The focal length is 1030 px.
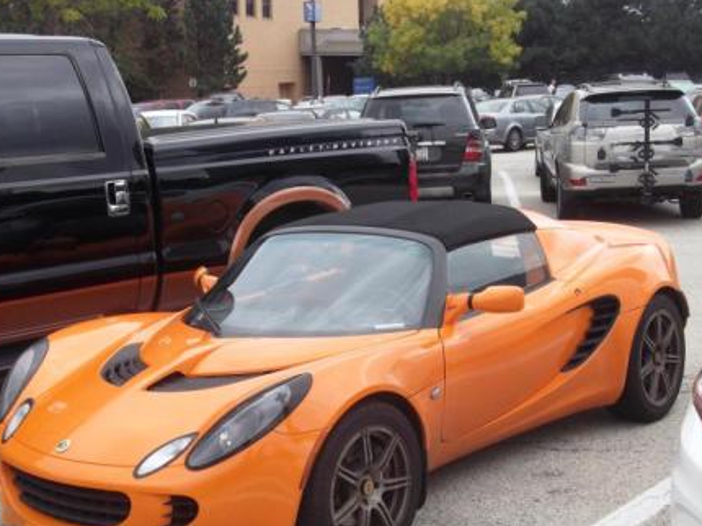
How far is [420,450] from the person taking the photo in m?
4.05

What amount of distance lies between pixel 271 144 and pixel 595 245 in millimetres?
2328

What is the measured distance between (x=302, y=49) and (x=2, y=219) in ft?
213

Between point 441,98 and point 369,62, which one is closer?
point 441,98

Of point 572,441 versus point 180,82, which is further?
point 180,82

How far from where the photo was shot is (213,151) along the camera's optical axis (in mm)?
6449

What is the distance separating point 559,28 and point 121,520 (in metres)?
74.6

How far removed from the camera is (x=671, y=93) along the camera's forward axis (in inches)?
516

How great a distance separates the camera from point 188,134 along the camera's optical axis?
22.9 ft

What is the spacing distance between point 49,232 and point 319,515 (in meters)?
2.73

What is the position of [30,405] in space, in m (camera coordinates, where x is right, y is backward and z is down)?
(-1.31, -4.12, 0.58)

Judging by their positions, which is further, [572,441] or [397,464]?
[572,441]

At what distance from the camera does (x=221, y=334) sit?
4.36 m

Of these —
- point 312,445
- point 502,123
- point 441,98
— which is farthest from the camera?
point 502,123

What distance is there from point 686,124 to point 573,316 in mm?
8781

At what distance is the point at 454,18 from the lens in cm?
5615

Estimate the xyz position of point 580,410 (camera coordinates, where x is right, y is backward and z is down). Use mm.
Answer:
(1141, -5125, 736)

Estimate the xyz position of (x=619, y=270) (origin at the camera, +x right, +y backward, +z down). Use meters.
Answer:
(1.37, -5.30, 0.04)

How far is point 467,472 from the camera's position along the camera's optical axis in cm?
486

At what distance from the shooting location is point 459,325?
4.43 meters

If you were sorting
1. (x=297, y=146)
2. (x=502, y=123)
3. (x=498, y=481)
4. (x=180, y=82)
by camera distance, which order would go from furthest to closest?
(x=180, y=82)
(x=502, y=123)
(x=297, y=146)
(x=498, y=481)

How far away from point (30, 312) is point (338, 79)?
72.6m

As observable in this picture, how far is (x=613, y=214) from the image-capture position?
14.5 meters
